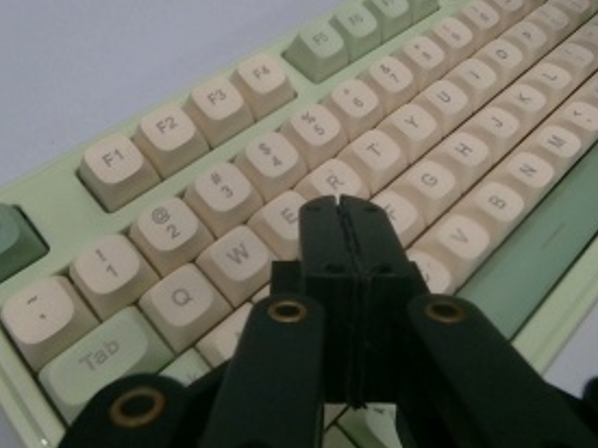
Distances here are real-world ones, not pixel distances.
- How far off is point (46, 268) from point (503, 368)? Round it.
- About 12 cm, straight-line.
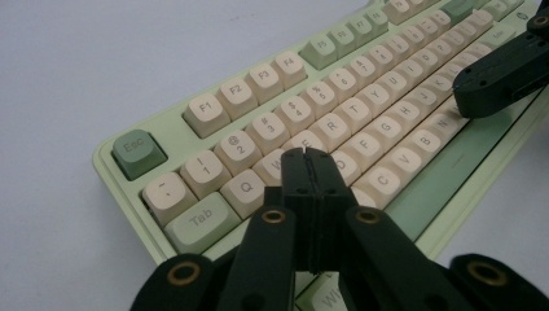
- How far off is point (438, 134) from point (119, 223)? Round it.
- About 18 cm, straight-line.
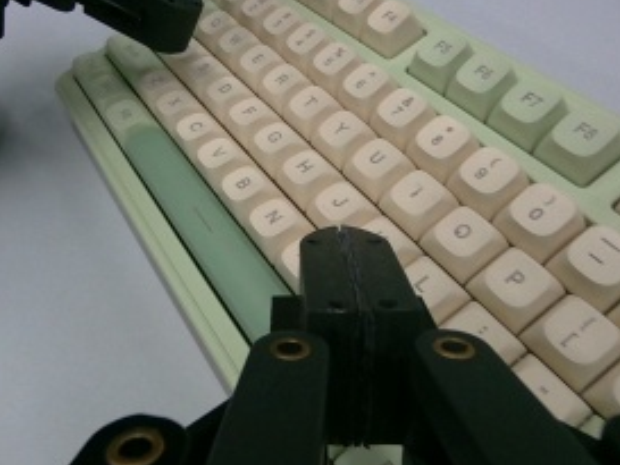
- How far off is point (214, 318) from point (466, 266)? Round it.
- About 7 cm, straight-line.
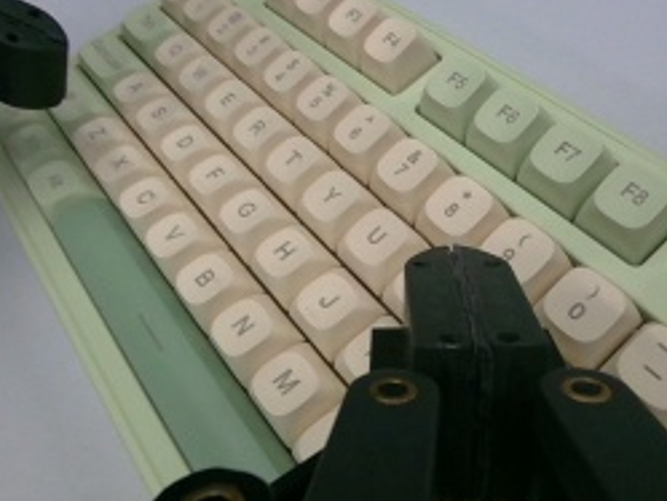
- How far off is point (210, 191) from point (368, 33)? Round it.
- About 7 cm, straight-line.
